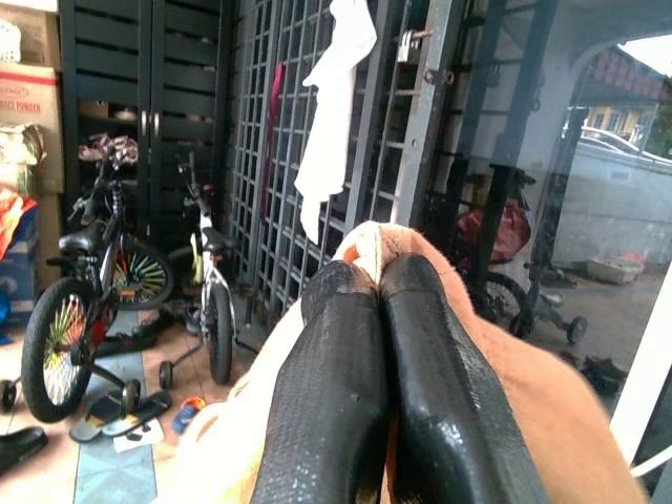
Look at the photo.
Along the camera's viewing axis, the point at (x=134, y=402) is 1323 millimeters out.
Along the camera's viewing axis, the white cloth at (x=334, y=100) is 1251 millimeters out.
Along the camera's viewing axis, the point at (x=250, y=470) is 77 millimeters out.
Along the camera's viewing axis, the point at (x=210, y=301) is 1549 millimeters out.
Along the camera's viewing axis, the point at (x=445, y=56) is 979 millimeters out.
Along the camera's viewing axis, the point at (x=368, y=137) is 1156 millimeters out.
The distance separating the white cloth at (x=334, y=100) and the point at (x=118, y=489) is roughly 1193 millimeters.
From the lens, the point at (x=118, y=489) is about 1085 millimeters away.
